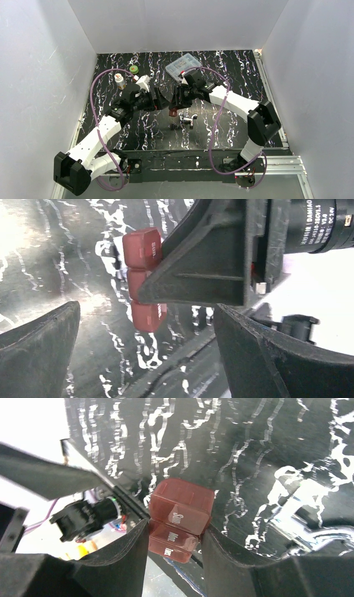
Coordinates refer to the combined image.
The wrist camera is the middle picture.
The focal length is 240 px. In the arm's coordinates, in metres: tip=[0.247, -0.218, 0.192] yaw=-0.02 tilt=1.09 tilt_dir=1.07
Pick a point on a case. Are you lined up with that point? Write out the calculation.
Case: pixel (142, 251)
Where the gripper would land if lowered vertically: (46, 296)
Error right in the image ≈ 0.018 m
Error up in the image ≈ 0.038 m
Image right, in the arm's axes = (cos(yaw), sin(yaw)) = (cos(-0.02), sin(-0.02)) = (1.000, -0.020)
Image up, in the arm's axes = (-sin(yaw), cos(yaw)) = (0.020, 1.000)
Move = error right × image right + error up × image up = 0.018 × (1.000, -0.020) + 0.038 × (0.020, 1.000) = (0.019, 0.038) m
Goal = tip + move = (0.247, -0.218) + (0.019, 0.038) = (0.266, -0.180) m
Length of the move = √(0.019² + 0.038²) = 0.042 m
Lined up (within 0.02 m)? 0.042 ≥ 0.02, so no
